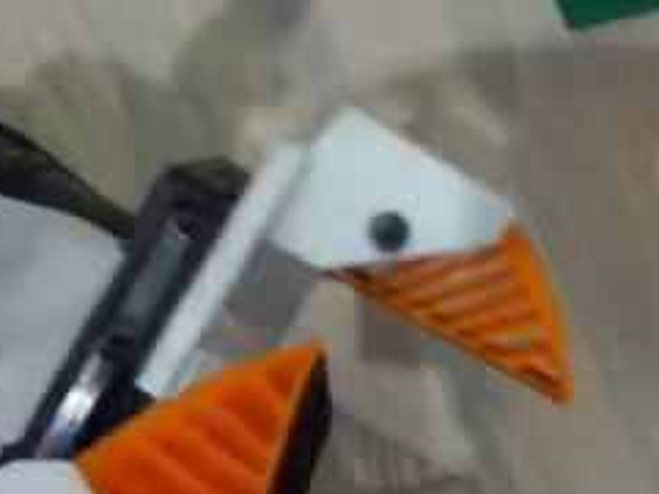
From the lens, the spot at pixel (x=498, y=432) is about 44.8 cm away.
Measured in 3D, the distance from the spot at pixel (x=556, y=12) to the spot at pixel (x=319, y=94) is 10.5 cm.
The camera is separated from the spot at pixel (x=531, y=86) by 42.1 cm.
The Euclidean distance from the spot at pixel (x=531, y=86) to the spot at pixel (x=498, y=432) measures 15.5 cm.
The camera sees the spot at pixel (x=6, y=404) at a depth of 25.0 cm.
In the depth comparison of the spot at pixel (x=306, y=333) and the spot at pixel (x=48, y=451), the closer one is the spot at pixel (x=48, y=451).
Seen from the camera, the spot at pixel (x=319, y=94) lies at a depth of 43.8 cm.
